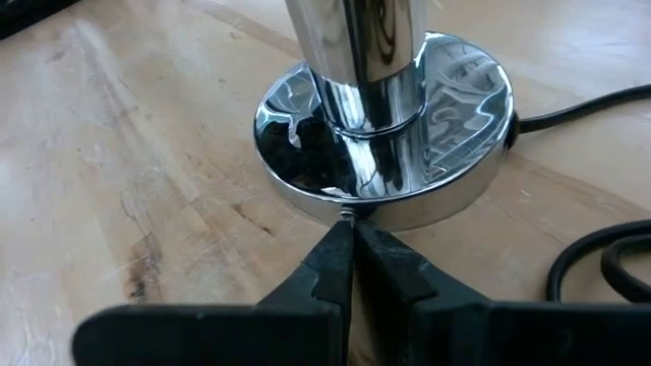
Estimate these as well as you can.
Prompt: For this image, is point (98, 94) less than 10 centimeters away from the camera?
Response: No.

